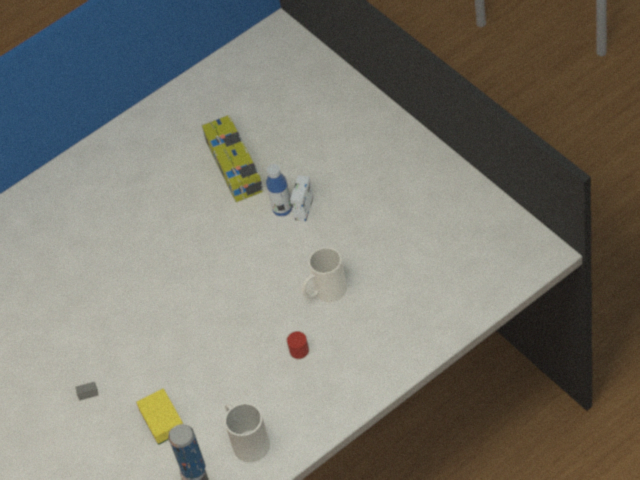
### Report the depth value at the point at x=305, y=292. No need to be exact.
3.9 m

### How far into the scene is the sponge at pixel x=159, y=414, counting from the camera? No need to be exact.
3.8 m

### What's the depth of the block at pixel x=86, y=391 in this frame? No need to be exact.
3.9 m

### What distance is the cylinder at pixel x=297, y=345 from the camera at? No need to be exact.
3.8 m

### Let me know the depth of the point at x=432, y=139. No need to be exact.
4.2 m

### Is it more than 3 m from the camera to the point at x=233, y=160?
Yes

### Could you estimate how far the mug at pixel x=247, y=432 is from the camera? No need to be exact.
3.8 m

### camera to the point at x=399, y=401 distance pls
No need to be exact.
3.8 m

